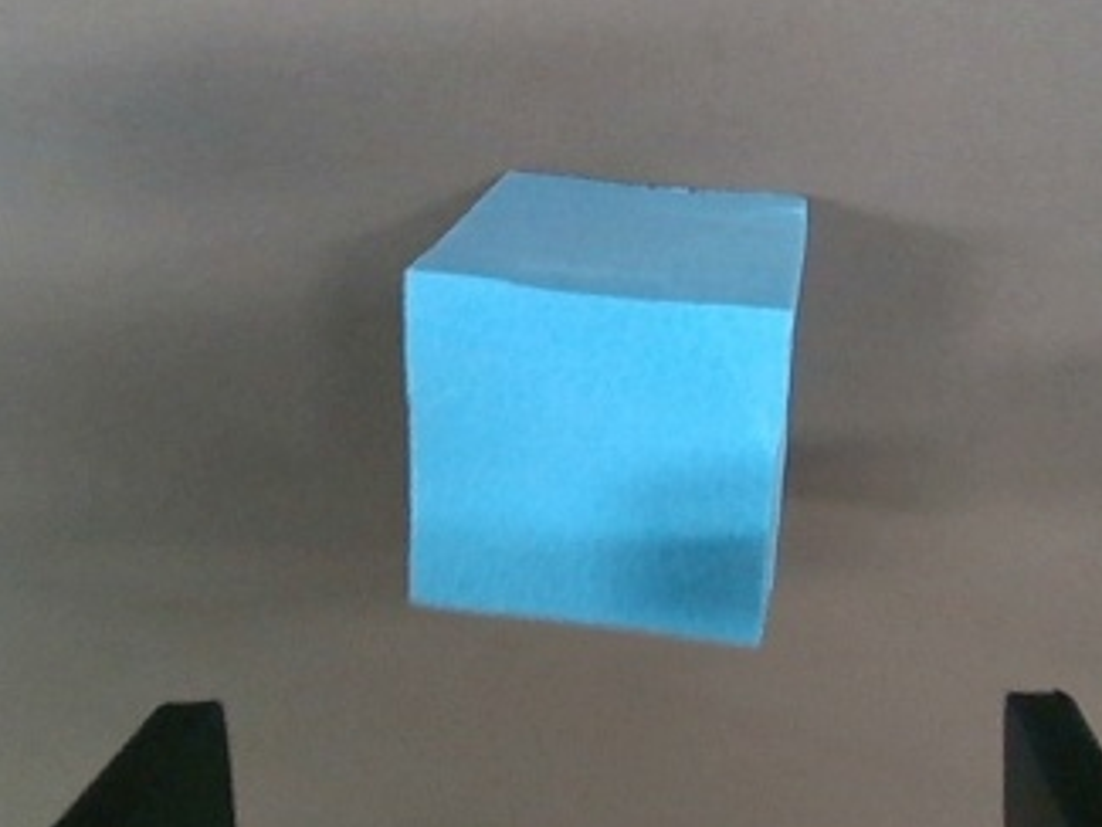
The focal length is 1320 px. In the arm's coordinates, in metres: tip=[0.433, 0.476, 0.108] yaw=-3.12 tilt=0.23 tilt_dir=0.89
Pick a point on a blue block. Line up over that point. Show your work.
Blue block: at (605, 411)
Going straight down, the gripper lands at: (670, 566)
Error right in the image: about -0.009 m
Error up in the image: about 0.025 m
Image right, in the arm's axes = (cos(yaw), sin(yaw)) = (cos(-3.12), sin(-3.12)) = (-1.000, -0.022)
Image up, in the arm's axes = (-sin(yaw), cos(yaw)) = (0.022, -1.000)
Move = error right * image right + error up * image up = -0.009 * (-1.000, -0.022) + 0.025 * (0.022, -1.000) = (0.010, -0.025) m
Target = tip + move = (0.433, 0.476) + (0.010, -0.025) = (0.443, 0.451) m
Length of the move = sqrt(0.010^2 + (-0.025)^2) = 0.027 m
Lined up before the move (within 0.02 m)? 0.027 >= 0.02, so no
